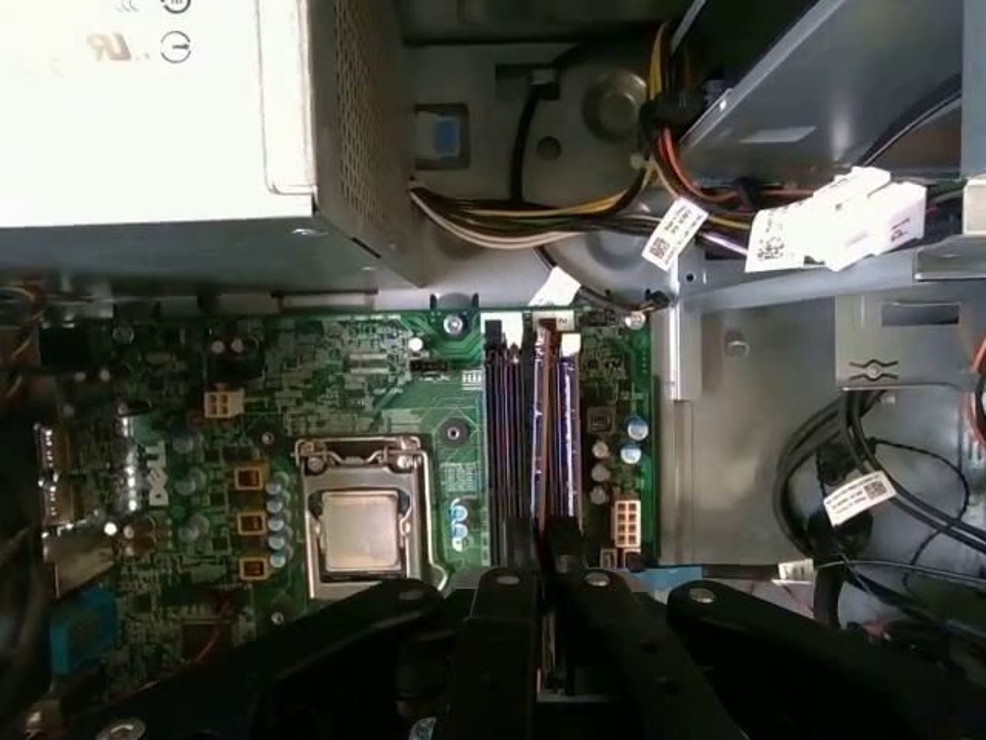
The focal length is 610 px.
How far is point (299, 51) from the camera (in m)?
0.098
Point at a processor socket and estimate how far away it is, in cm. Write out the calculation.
Position in the image: (367, 484)
Edge pixels: (306, 520), (430, 508)
Size in pixels = √((430 − 306)² + (520 − 508)²) = 125 px
Physical size ≈ 5.0 cm
Depth = focal length × physical size / size in pixels = 610 × 5.0 / 125 = 24.4 cm
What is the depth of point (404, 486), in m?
0.243
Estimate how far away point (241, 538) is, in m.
0.247
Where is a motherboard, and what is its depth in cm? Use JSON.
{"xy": [251, 469], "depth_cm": 23.9}
